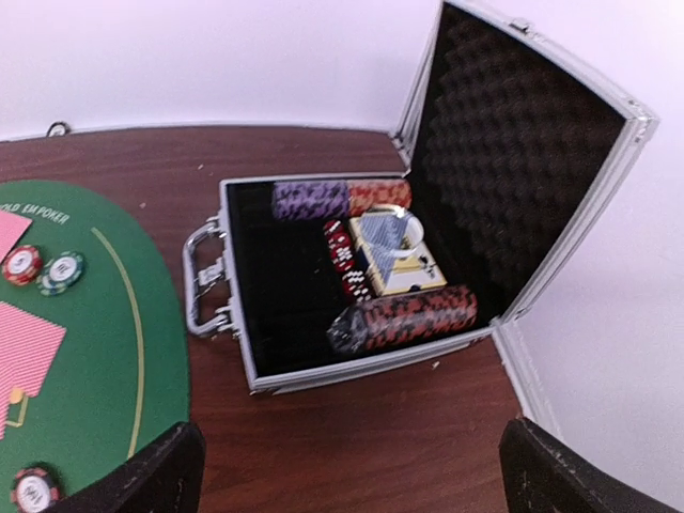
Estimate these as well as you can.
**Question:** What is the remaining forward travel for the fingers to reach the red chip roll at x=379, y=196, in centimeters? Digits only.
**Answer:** 28.8

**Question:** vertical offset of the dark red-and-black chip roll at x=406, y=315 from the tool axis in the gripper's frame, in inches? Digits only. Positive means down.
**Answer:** 2.4

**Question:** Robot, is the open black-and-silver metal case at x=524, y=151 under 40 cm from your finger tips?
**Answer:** yes

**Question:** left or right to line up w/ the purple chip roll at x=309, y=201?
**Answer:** left

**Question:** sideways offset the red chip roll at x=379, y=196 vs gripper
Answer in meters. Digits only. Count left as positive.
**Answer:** -0.030

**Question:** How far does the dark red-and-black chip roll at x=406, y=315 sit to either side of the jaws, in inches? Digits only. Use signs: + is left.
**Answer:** -1.7

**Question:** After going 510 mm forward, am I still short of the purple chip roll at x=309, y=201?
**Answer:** no

